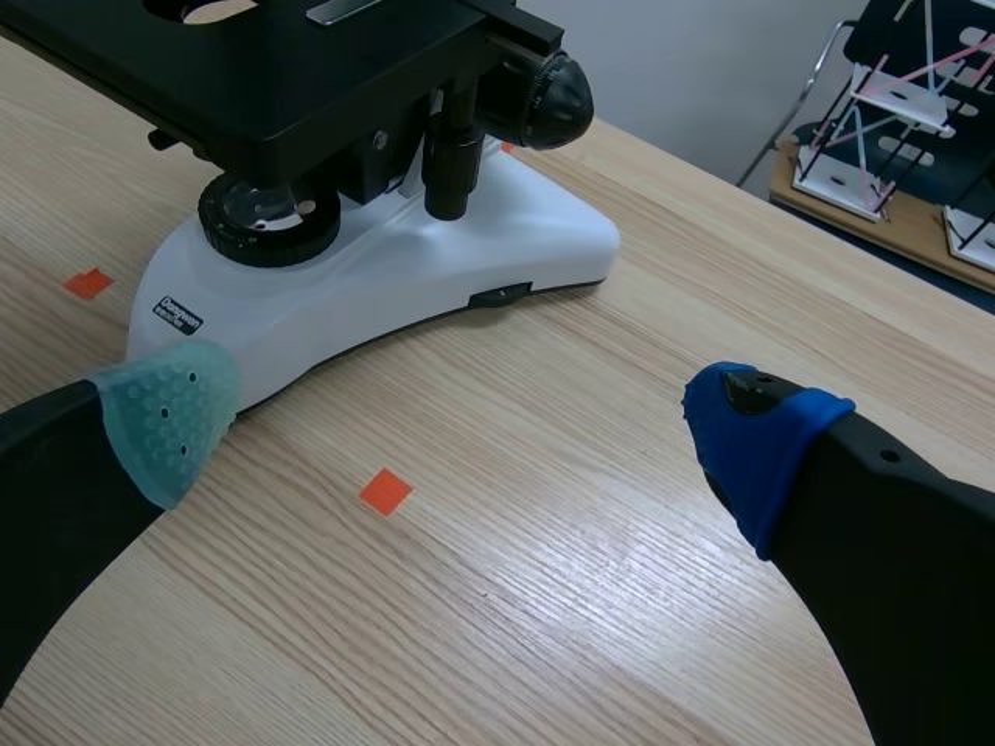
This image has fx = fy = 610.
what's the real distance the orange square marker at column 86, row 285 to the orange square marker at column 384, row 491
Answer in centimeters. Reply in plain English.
Close to 21.4 centimeters.
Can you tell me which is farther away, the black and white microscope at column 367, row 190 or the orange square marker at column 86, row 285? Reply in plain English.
The orange square marker is further.
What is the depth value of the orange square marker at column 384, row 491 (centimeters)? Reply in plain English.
30.5 centimeters or so.
